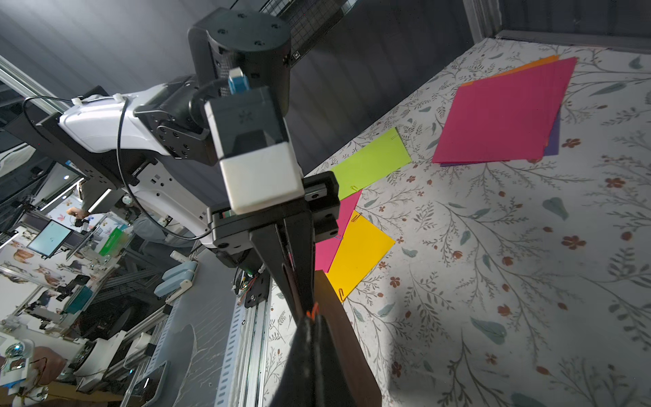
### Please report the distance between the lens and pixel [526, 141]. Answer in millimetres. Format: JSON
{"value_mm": 340}

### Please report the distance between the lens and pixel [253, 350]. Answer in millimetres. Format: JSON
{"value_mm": 452}

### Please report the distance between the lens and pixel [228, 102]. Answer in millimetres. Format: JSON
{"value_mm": 95}

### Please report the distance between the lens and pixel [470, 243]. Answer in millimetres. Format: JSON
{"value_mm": 310}

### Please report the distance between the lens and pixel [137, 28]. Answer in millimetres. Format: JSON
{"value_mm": 552}

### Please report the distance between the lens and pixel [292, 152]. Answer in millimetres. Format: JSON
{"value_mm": 98}

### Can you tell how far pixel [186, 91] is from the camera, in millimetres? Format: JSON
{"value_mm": 220}

